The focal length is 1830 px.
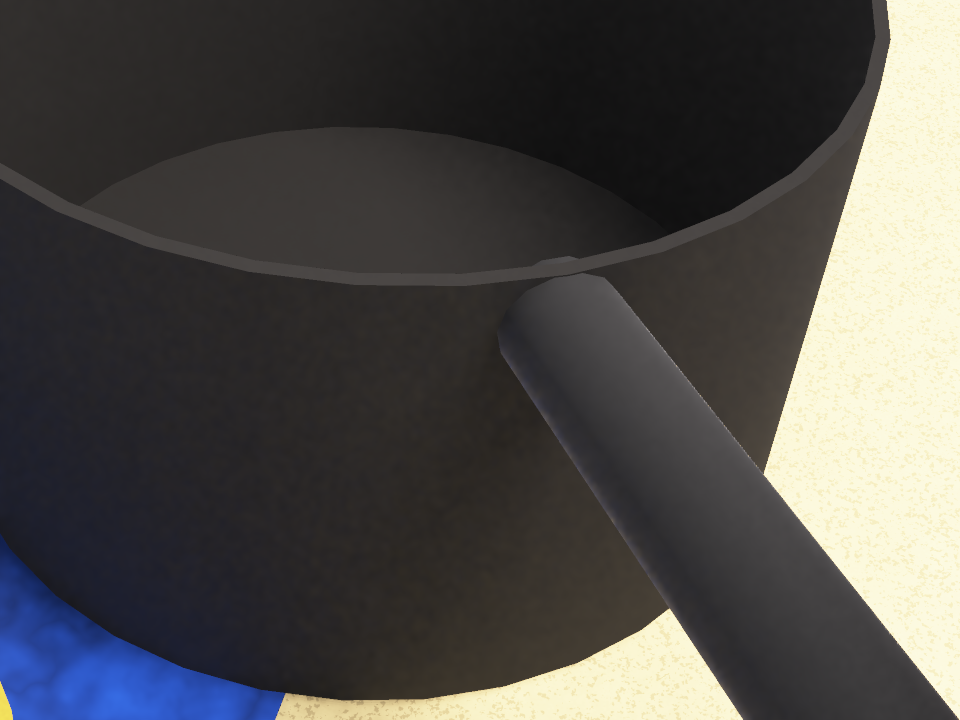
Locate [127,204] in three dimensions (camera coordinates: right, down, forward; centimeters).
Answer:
(-9.2, -4.0, 47.7)

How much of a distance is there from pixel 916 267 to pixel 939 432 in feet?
0.204

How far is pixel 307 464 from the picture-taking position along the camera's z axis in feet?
1.063

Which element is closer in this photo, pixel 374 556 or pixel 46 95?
pixel 374 556

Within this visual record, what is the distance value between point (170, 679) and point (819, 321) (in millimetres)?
194

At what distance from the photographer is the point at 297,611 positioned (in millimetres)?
354

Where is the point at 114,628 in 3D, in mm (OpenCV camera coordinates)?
(-76, 56, 379)

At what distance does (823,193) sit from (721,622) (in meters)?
0.121

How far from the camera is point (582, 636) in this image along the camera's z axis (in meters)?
0.378

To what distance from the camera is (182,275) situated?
0.978ft

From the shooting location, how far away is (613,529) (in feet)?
1.169

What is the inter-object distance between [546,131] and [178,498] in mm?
196

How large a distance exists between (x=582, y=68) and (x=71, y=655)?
0.669 ft

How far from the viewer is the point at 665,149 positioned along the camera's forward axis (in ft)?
1.553

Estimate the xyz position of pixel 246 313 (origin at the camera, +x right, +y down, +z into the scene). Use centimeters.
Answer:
(-3.8, -0.8, 30.0)

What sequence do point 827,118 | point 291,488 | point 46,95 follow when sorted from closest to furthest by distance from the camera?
point 291,488
point 827,118
point 46,95

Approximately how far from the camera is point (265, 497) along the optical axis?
1.088ft

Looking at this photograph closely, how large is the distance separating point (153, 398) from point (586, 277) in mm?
81

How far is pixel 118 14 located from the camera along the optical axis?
1.487ft

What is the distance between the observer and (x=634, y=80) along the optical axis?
0.471m

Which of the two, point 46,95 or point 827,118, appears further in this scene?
point 46,95

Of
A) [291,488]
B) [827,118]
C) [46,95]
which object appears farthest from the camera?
[46,95]
